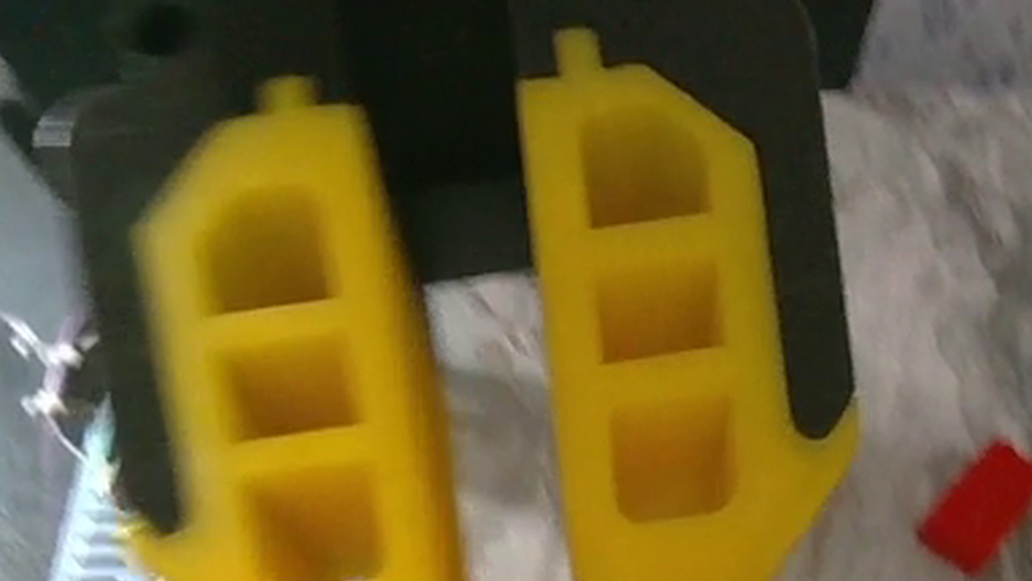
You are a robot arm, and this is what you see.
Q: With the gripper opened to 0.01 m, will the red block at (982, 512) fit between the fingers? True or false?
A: False
